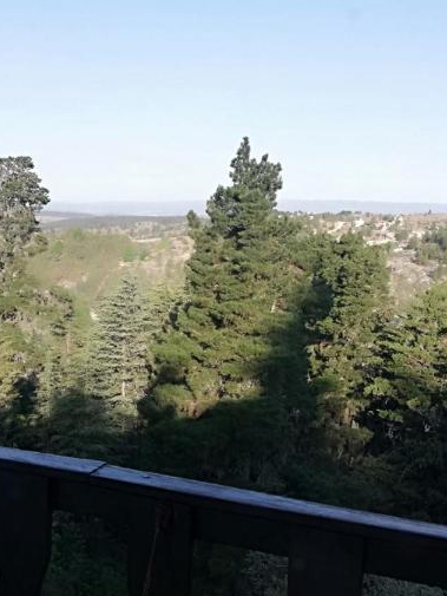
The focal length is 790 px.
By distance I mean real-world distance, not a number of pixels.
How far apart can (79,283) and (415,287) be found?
550 inches

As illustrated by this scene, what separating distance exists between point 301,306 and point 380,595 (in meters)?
18.0

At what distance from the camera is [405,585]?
716 centimetres

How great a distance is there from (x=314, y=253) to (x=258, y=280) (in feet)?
16.1

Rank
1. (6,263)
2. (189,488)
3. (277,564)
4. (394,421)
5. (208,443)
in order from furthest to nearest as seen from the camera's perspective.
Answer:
(6,263) → (394,421) → (208,443) → (277,564) → (189,488)

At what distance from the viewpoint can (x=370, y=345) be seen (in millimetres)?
25561

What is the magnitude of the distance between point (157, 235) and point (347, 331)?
62.6 ft

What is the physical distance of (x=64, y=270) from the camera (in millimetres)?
32567

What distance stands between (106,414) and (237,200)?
24.4ft

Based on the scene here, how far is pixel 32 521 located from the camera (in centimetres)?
104

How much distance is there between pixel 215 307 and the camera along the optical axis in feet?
71.6

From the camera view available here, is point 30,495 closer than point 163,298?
Yes

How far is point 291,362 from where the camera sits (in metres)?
22.2

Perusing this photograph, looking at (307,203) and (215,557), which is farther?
(307,203)

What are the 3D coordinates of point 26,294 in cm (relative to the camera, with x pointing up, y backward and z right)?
(13, -2777, -702)

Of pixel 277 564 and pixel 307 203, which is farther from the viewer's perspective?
pixel 307 203

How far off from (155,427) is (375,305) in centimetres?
886

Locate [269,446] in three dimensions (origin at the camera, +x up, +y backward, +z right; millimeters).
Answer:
(-4030, -21516, 1237)

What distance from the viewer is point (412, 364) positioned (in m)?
23.1

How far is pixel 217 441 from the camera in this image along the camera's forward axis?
20.5 meters

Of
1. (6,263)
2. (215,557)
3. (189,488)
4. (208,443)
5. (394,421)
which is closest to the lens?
(189,488)

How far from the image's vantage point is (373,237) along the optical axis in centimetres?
3177

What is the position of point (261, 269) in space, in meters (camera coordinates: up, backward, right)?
(0.80, -22.34, 1.05)
